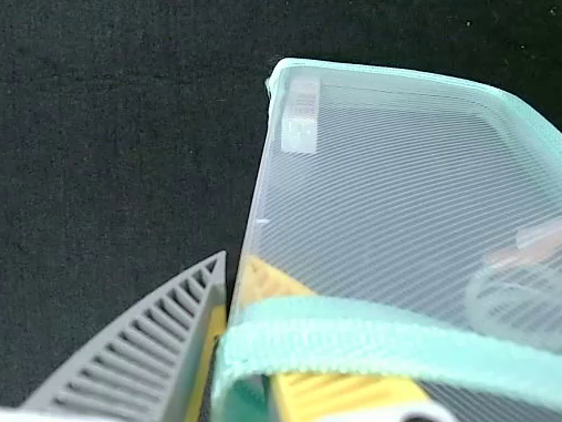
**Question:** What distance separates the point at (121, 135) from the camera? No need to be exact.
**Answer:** The camera is 12 in from the point at (121, 135).

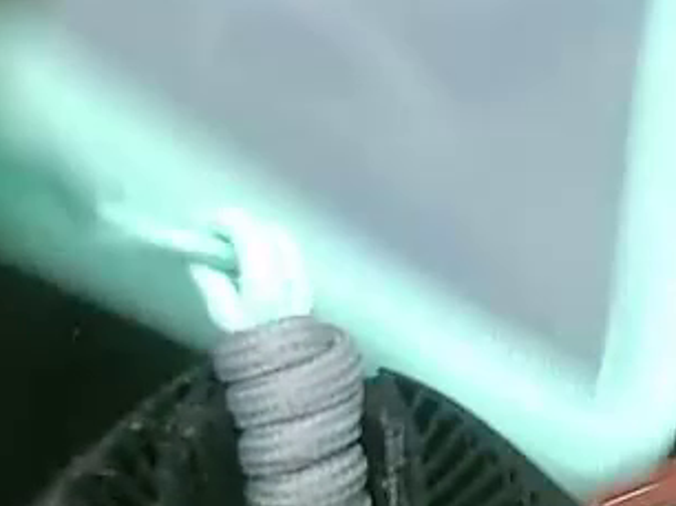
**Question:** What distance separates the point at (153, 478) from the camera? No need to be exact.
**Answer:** The camera is 4 in from the point at (153, 478).

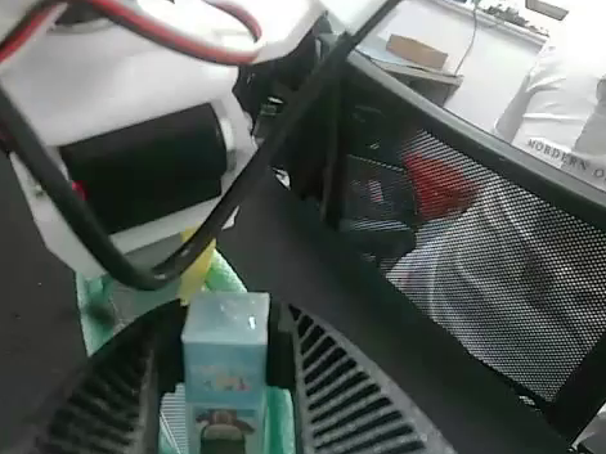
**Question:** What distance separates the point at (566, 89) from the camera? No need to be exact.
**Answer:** The camera is 26 in from the point at (566, 89).

